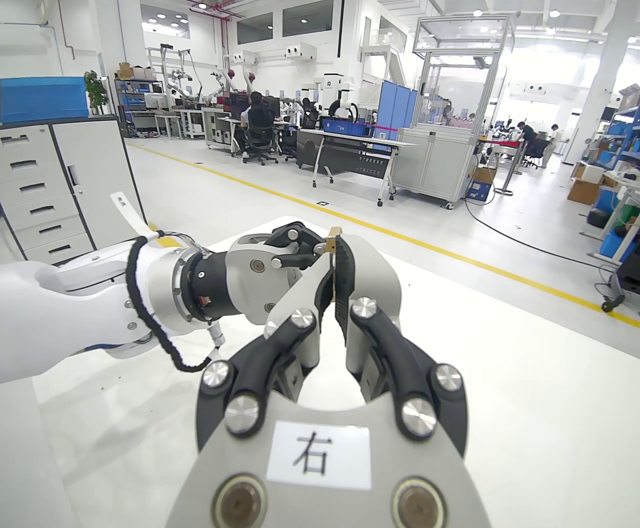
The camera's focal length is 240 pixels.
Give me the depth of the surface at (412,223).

I'd say 2.52 metres.

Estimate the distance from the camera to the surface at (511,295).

I'd estimate 1.58 metres.

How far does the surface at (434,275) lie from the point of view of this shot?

Close to 0.51 metres.

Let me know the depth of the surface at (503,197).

3.48 metres, roughly.

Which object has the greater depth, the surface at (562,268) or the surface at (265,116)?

The surface at (265,116) is the more distant one.

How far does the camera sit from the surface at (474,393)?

0.30 metres or so.

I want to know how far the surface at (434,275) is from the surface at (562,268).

Roughly 2.21 metres in a straight line.

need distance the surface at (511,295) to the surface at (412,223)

My estimate is 1.16 metres.

